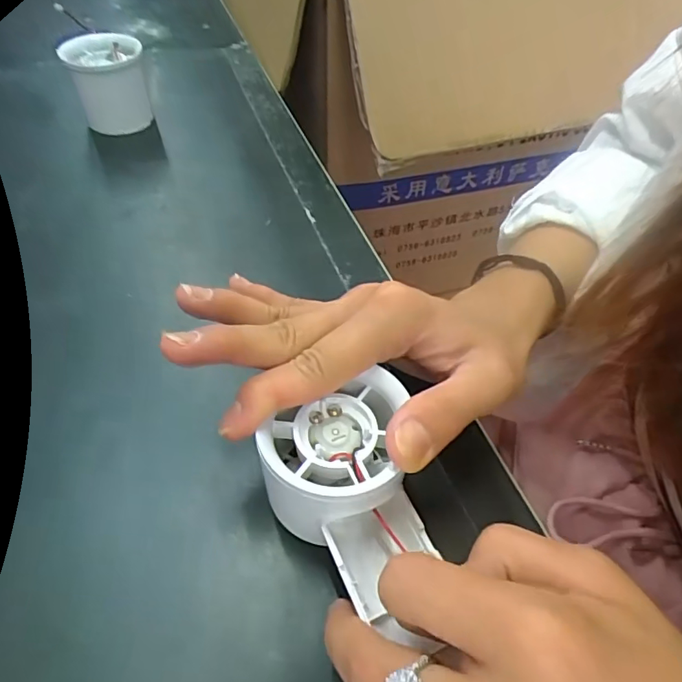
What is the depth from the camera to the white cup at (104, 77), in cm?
38.5
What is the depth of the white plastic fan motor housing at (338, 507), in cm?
17.8
